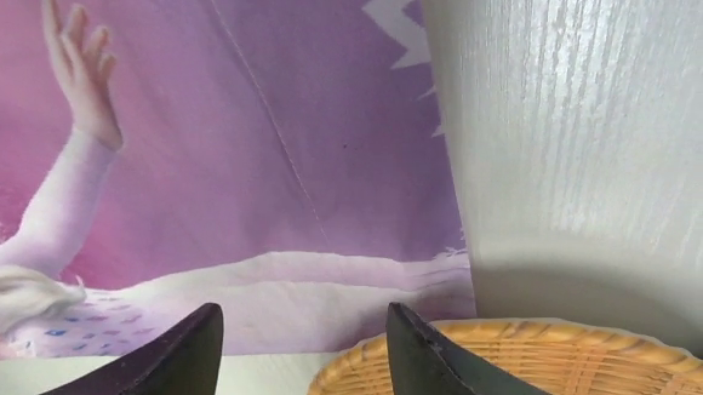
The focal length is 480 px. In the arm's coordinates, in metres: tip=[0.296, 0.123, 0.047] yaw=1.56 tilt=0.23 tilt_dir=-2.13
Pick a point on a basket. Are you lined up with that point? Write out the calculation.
Basket: at (623, 373)
Where the gripper would land: (321, 240)
Gap right in the image ~ 0.112 m
Gap up in the image ~ -0.031 m
Image right, in the arm's axes = (cos(yaw), sin(yaw)) = (cos(1.56), sin(1.56)) = (0.011, 1.000)
Image up, in the arm's axes = (-sin(yaw), cos(yaw)) = (-1.000, 0.011)
Move = gap right * image right + gap up * image up = 0.112 * (0.011, 1.000) + (-0.031) * (-1.000, 0.011) = (0.032, 0.112) m
New position = tip + move = (0.296, 0.123) + (0.032, 0.112) = (0.328, 0.235) m
Length of the move = sqrt(0.032**2 + 0.112**2) = 0.116 m
Lined up (within 0.02 m)? 0.116 >= 0.02, so no
